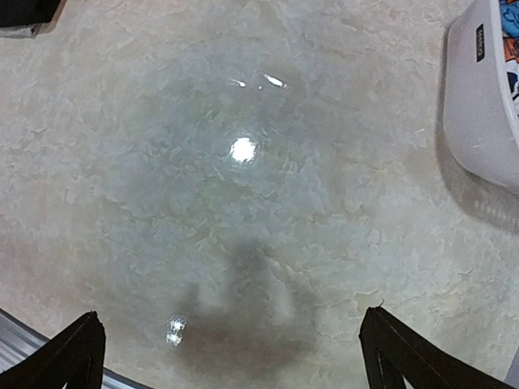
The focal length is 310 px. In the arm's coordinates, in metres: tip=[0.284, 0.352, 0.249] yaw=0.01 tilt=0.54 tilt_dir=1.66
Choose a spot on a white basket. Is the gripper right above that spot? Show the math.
White basket: at (481, 128)
Spot straight below the gripper: (243, 246)
Offset right in the picture ≈ 0.243 m
Offset up in the picture ≈ 0.107 m
Picture right, in the arm's axes = (cos(yaw), sin(yaw)) = (cos(0.01), sin(0.01)) = (1.000, 0.010)
Picture up, in the arm's axes = (-sin(yaw), cos(yaw)) = (-0.010, 1.000)
Move = offset right × picture right + offset up × picture up = 0.243 × (1.000, 0.010) + 0.107 × (-0.010, 1.000) = (0.242, 0.109) m
New position = tip + move = (0.284, 0.352) + (0.242, 0.109) = (0.526, 0.461) m
Length of the move = √(0.242² + 0.109²) = 0.265 m
Lined up (within 0.02 m)? 0.265 ≥ 0.02, so no
